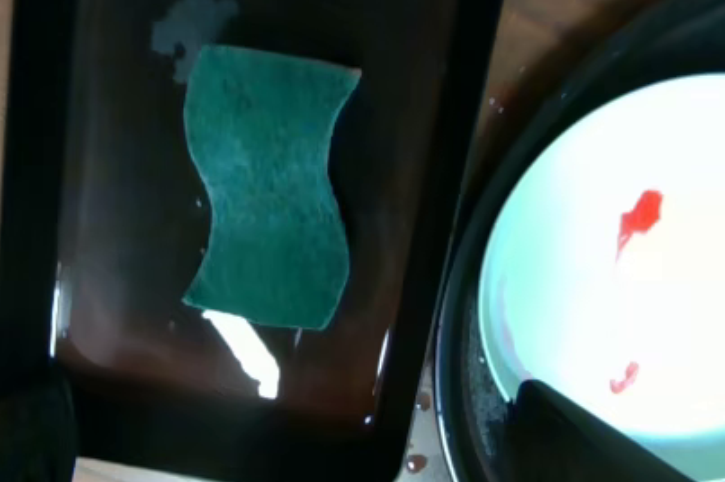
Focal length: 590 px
From the current fingertip position, the sponge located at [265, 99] is reached by moving 0.010 m left, 0.006 m up and 0.159 m forward.
